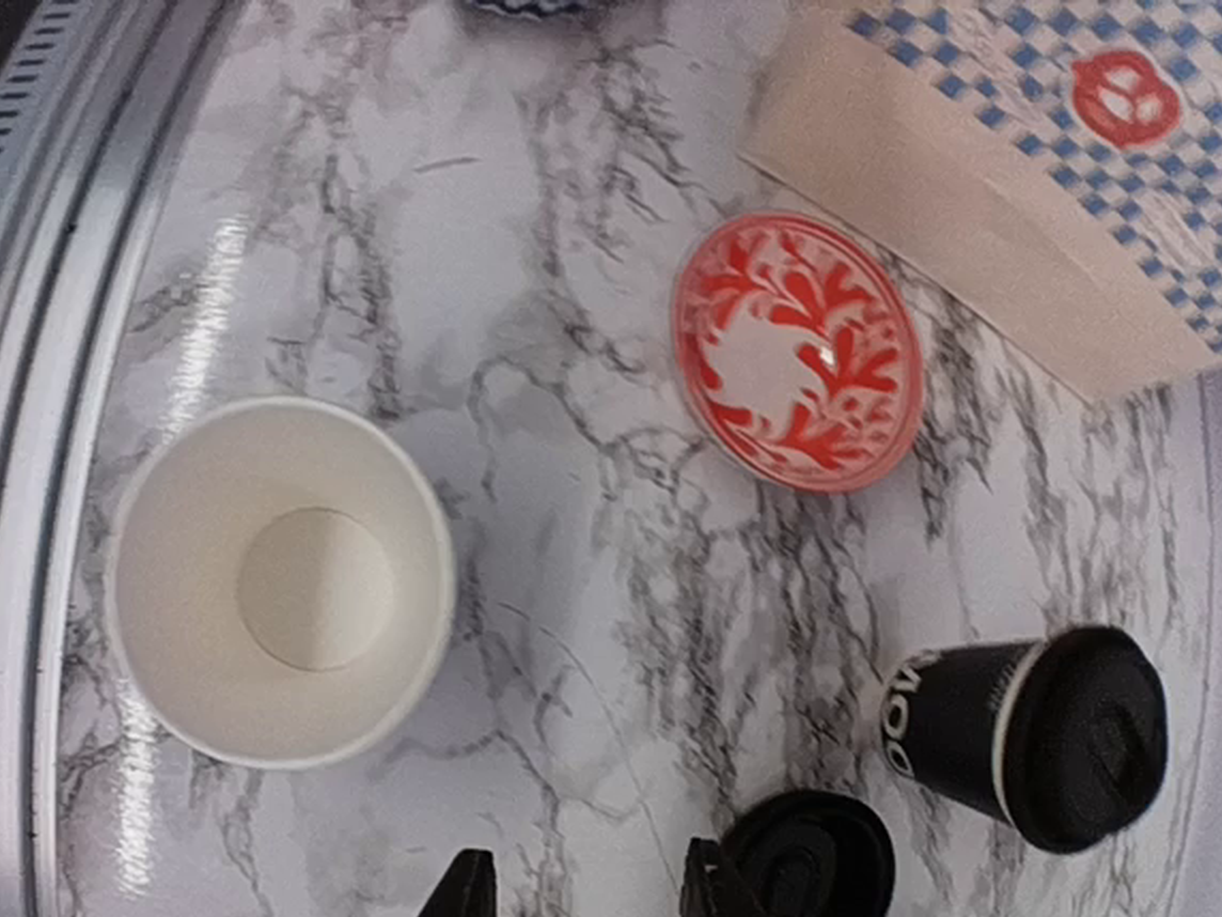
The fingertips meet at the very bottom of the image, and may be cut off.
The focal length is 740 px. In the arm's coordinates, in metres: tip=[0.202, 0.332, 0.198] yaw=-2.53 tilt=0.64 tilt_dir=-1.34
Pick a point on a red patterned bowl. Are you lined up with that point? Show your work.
Red patterned bowl: pixel (795, 332)
Going straight down, the gripper lands at: (454, 711)
Error right in the picture ≈ 0.144 m
Error up in the picture ≈ 0.156 m
Picture right, in the arm's axes = (cos(yaw), sin(yaw)) = (cos(-2.53), sin(-2.53)) = (-0.819, -0.574)
Picture up, in the arm's axes = (-sin(yaw), cos(yaw)) = (0.574, -0.819)
Move = error right × picture right + error up × picture up = 0.144 × (-0.819, -0.574) + 0.156 × (0.574, -0.819) = (-0.028, -0.210) m
Target = tip + move = (0.202, 0.332) + (-0.028, -0.210) = (0.174, 0.122) m
Length of the move = √((-0.028)² + (-0.210)²) = 0.212 m
Lined up (within 0.02 m)? 0.212 ≥ 0.02, so no
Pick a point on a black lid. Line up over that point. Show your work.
Black lid: pixel (1084, 768)
Going straight down, the gripper lands at: (454, 711)
Error right in the picture ≈ 0.200 m
Error up in the picture ≈ -0.027 m
Picture right, in the arm's axes = (cos(yaw), sin(yaw)) = (cos(-2.53), sin(-2.53)) = (-0.819, -0.574)
Picture up, in the arm's axes = (-sin(yaw), cos(yaw)) = (0.574, -0.819)
Move = error right × picture right + error up × picture up = 0.200 × (-0.819, -0.574) + (-0.027) × (0.574, -0.819) = (-0.179, -0.093) m
Target = tip + move = (0.202, 0.332) + (-0.179, -0.093) = (0.023, 0.239) m
Length of the move = √((-0.179)² + (-0.093)²) = 0.202 m
Lined up already (within 0.02 m)? 0.202 ≥ 0.02, so no
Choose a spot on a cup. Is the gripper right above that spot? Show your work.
Cup: pixel (1041, 732)
Going straight down, the gripper lands at: (454, 711)
Error right in the picture ≈ 0.180 m
Error up in the picture ≈ -0.010 m
Picture right, in the arm's axes = (cos(yaw), sin(yaw)) = (cos(-2.53), sin(-2.53)) = (-0.819, -0.574)
Picture up, in the arm's axes = (-sin(yaw), cos(yaw)) = (0.574, -0.819)
Move = error right × picture right + error up × picture up = 0.180 × (-0.819, -0.574) + (-0.010) × (0.574, -0.819) = (-0.153, -0.095) m
Target = tip + move = (0.202, 0.332) + (-0.153, -0.095) = (0.049, 0.237) m
Length of the move = √((-0.153)² + (-0.095)²) = 0.180 m
Lined up (within 0.02 m)? 0.180 ≥ 0.02, so no
